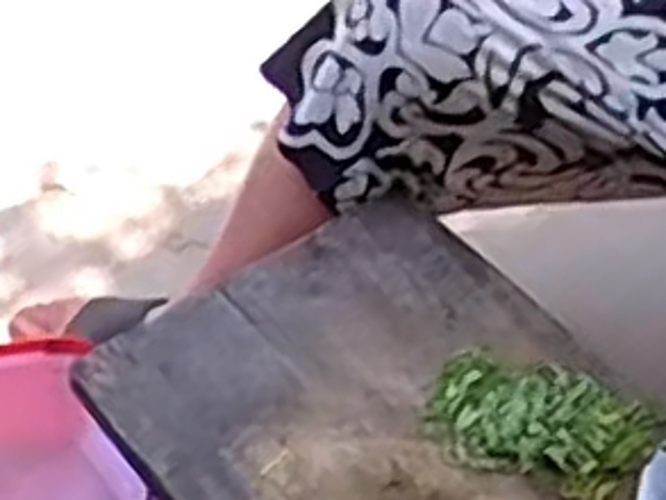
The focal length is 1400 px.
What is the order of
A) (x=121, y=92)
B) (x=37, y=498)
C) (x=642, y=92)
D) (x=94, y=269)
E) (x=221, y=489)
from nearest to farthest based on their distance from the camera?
(x=221, y=489), (x=642, y=92), (x=37, y=498), (x=94, y=269), (x=121, y=92)

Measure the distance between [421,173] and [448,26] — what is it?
142mm

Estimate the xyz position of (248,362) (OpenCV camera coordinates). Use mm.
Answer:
(-58, 77, 954)

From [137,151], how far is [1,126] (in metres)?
0.212

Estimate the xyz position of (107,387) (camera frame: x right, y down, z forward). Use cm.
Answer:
(-14.8, 9.1, 91.5)

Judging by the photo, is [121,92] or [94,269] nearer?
[94,269]

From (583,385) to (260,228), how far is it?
0.295 metres

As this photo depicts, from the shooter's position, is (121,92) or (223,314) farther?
(121,92)

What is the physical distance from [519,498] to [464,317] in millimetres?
156

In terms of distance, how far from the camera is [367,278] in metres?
1.006

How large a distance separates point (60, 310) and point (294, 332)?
1.282 feet

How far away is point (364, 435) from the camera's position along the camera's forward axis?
2.983 feet

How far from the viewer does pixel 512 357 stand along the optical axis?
950mm

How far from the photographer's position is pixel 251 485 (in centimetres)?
86.8

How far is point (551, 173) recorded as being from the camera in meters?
1.026

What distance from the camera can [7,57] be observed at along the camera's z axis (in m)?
1.883

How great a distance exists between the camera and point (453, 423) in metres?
0.900

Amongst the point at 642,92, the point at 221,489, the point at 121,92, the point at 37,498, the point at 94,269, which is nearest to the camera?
the point at 221,489

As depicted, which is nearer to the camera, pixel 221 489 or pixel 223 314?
pixel 221 489

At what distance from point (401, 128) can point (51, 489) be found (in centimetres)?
41.5

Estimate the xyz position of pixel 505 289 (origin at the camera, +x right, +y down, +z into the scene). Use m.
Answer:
(0.121, 0.028, 0.990)

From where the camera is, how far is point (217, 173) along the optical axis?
1.604m

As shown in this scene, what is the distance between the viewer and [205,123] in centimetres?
171.0
